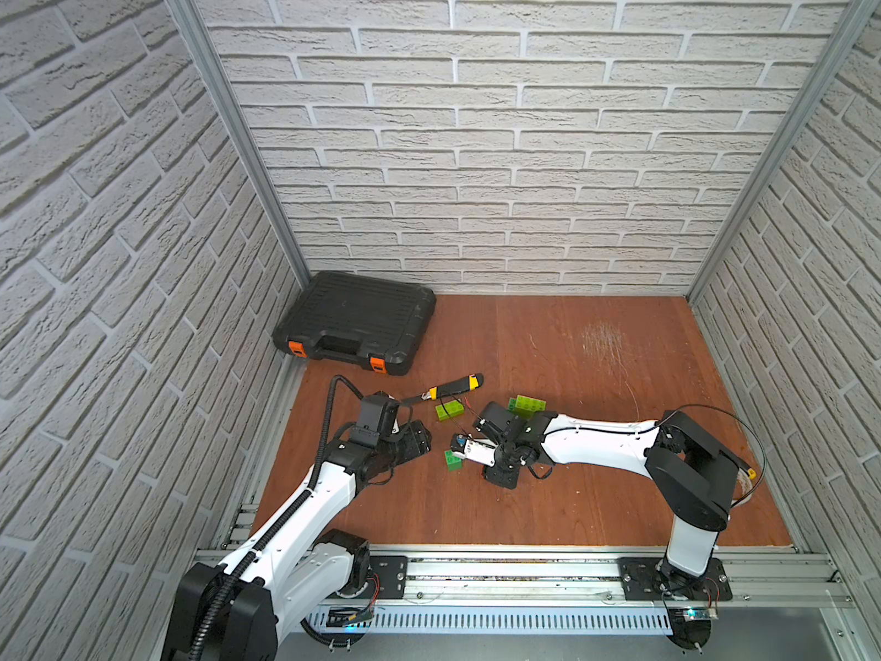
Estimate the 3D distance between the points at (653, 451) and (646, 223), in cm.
78.1
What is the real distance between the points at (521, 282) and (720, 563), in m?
0.835
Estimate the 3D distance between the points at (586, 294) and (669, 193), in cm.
36.6
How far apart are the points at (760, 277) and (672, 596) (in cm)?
74.2
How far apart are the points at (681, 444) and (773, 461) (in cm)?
59.4
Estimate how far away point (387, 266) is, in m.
1.193
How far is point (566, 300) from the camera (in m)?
1.237
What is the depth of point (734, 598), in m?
0.747
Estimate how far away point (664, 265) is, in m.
1.195
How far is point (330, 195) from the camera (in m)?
1.018
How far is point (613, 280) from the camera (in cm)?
123.4
